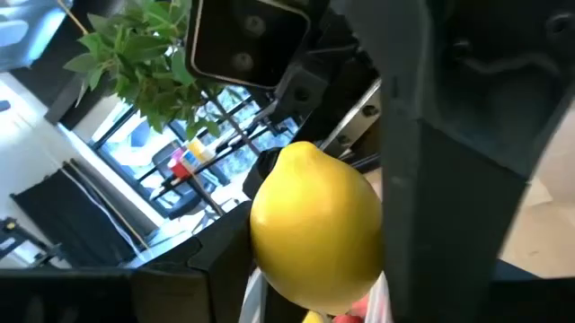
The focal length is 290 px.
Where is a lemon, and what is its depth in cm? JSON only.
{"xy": [314, 223], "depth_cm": 8.6}
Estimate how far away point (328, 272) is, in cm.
8.6
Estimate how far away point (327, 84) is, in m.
0.137
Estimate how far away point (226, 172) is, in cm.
359.9
